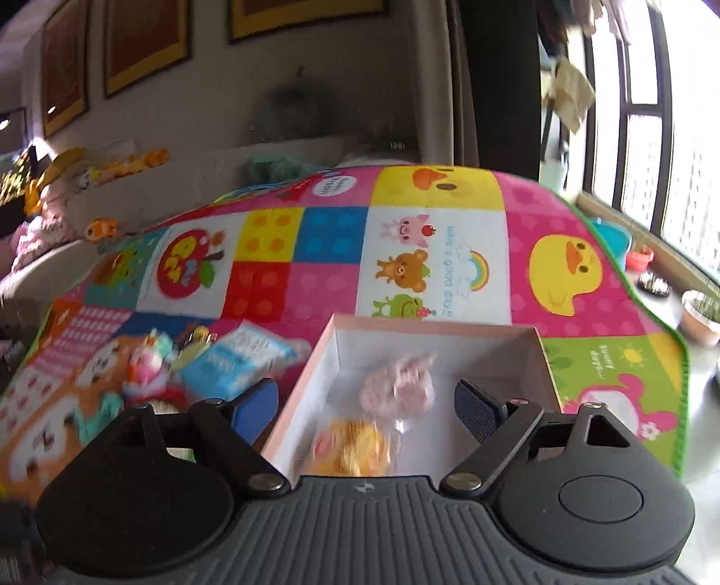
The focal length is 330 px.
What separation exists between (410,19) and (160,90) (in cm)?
130.3

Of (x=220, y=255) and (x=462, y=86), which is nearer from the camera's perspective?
(x=220, y=255)

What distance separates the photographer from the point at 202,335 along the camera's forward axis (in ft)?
1.265

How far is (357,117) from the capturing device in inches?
44.91

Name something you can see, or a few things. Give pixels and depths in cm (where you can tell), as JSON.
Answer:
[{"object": "blue tissue pack", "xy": [238, 365], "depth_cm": 30.2}, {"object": "yellow snack packet", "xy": [353, 452], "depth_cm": 21.0}, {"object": "pink lace scrunchie", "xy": [398, 389]}, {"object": "pink box", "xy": [542, 365], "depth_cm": 24.5}]

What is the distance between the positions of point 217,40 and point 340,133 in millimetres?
789

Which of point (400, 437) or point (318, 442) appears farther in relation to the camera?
point (400, 437)

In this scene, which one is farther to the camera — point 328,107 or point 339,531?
point 328,107

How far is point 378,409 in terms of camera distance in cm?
26.6

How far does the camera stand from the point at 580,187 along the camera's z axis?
9.775 ft

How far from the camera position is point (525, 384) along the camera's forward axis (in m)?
0.289

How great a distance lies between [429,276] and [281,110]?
1.048m

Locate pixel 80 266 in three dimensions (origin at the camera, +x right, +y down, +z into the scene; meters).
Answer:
(-1.207, -0.161, 1.038)

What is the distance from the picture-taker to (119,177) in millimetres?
1322

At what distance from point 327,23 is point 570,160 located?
3051 millimetres

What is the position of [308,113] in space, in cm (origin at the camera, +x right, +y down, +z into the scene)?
(-20.6, -70.5, 108.9)

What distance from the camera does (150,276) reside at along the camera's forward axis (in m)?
0.508

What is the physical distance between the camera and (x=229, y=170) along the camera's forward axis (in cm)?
111.6
